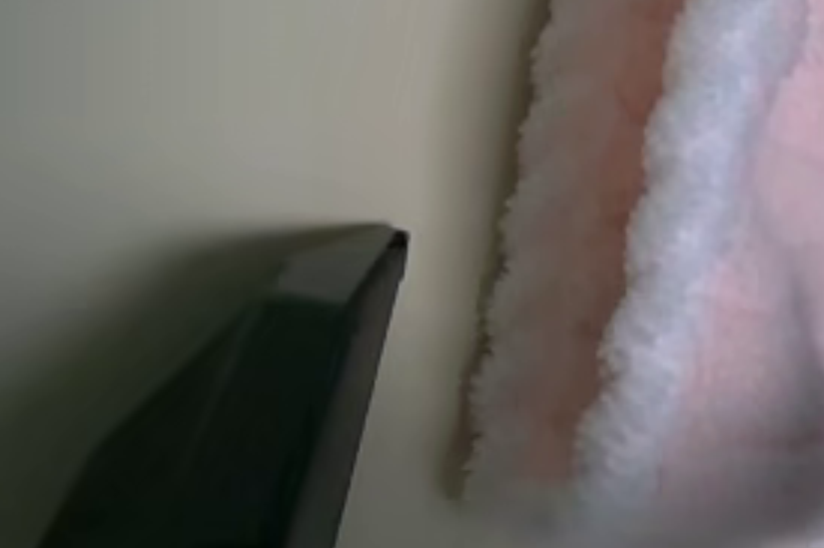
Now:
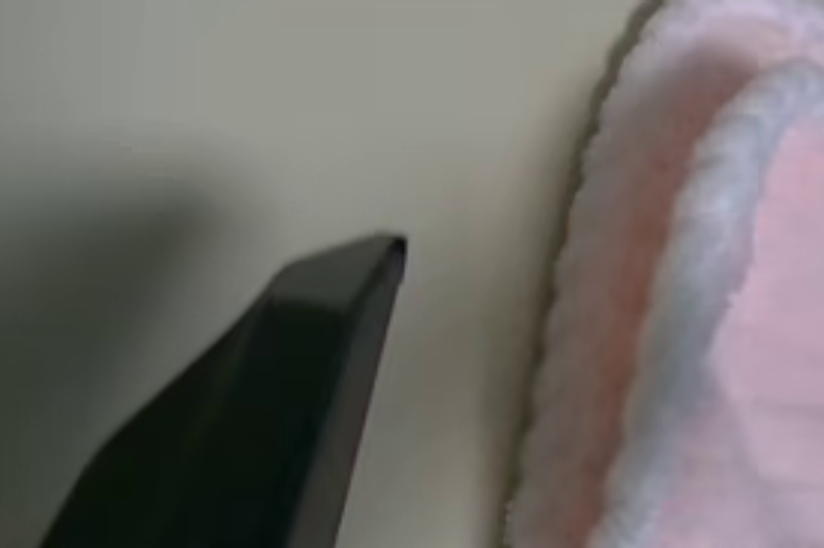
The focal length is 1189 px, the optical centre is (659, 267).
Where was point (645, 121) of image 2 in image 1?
out of view
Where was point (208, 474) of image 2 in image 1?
on the gripper
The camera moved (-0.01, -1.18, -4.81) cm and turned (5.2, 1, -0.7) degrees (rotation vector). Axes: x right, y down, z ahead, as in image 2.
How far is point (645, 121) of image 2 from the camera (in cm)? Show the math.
In image 1: out of view, so can't triangulate
Depth ≈ 19.0 cm
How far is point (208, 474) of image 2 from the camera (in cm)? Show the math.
In image 1: it moves with the camera, so can't triangulate
Depth ≈ 7.9 cm
